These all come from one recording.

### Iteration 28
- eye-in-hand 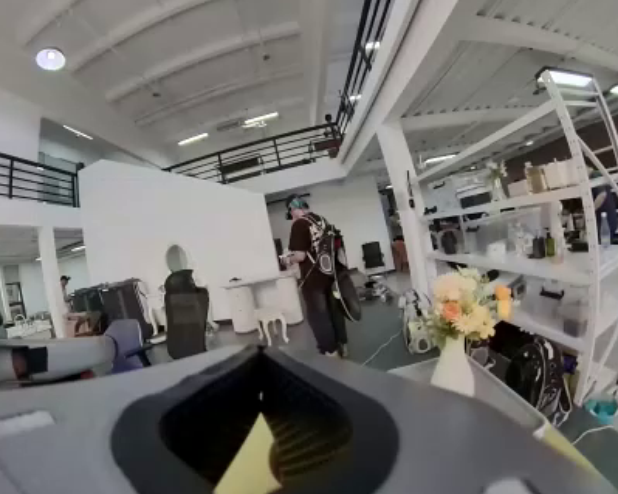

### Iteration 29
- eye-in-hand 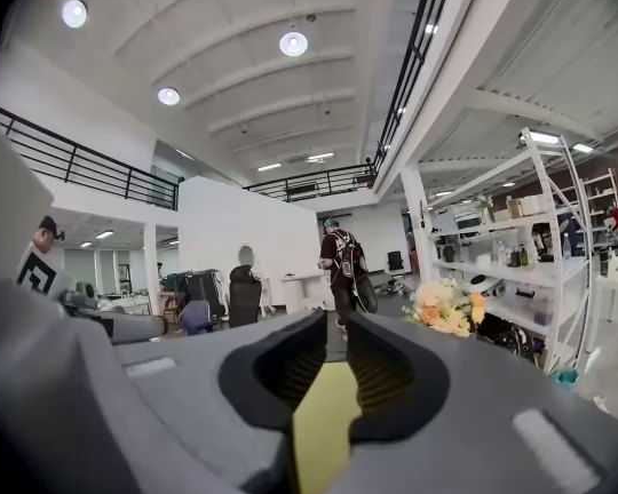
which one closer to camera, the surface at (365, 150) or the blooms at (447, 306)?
the blooms at (447, 306)
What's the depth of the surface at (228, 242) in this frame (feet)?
approximately 12.4ft
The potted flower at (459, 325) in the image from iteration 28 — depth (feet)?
approximately 1.4ft
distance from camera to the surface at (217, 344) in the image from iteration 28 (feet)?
approximately 9.5ft
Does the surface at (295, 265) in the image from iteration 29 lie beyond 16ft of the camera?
no
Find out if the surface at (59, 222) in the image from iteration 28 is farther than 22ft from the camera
no
